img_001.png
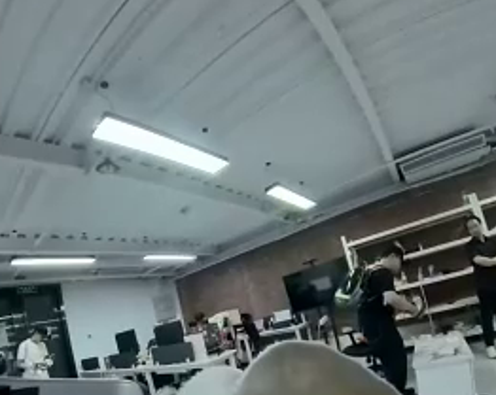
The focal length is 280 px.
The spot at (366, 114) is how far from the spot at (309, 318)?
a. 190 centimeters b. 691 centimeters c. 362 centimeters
c

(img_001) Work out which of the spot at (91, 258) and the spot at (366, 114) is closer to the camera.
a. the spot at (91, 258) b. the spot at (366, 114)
b

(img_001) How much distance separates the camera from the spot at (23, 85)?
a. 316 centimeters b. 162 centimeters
b

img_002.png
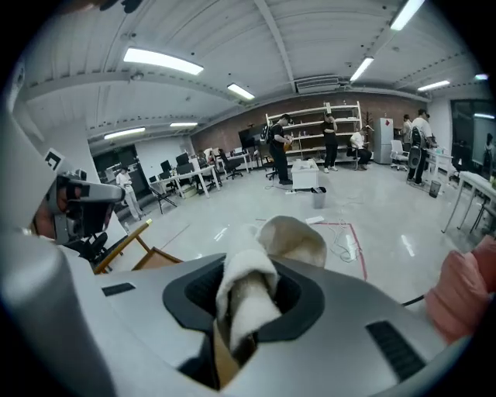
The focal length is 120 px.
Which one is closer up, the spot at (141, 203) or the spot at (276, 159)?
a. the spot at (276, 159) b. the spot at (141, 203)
a

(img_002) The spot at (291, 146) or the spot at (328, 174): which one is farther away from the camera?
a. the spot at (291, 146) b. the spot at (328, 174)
a

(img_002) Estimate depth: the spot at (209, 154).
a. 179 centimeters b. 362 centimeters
b

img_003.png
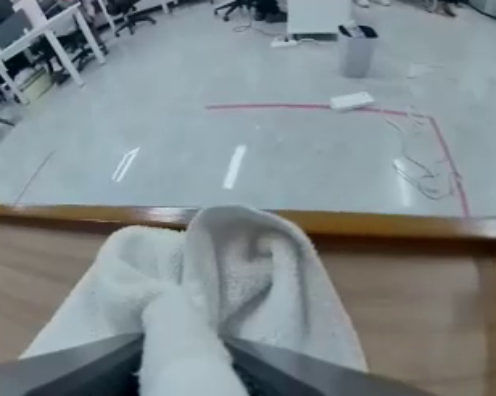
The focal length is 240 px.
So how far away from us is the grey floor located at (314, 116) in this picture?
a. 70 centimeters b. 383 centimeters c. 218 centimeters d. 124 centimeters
d

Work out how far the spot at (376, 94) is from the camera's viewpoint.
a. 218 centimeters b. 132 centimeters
b

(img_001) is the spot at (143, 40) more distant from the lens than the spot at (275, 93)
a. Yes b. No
b

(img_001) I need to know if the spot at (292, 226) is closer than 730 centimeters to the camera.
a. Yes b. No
a

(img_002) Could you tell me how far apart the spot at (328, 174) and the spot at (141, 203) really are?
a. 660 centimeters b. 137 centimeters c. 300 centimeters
a

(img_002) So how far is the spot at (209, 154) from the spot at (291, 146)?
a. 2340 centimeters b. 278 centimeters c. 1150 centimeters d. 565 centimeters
b

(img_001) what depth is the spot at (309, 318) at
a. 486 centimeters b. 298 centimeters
a

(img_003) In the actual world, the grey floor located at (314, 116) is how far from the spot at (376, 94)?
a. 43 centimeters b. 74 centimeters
a

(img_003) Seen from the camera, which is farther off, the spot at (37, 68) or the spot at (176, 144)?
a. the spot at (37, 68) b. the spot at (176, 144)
a

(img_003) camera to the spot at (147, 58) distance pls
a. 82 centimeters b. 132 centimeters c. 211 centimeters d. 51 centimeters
c

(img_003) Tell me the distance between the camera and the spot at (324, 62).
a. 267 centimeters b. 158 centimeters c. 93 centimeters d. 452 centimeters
b

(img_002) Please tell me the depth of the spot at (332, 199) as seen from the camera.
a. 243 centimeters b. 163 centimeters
b

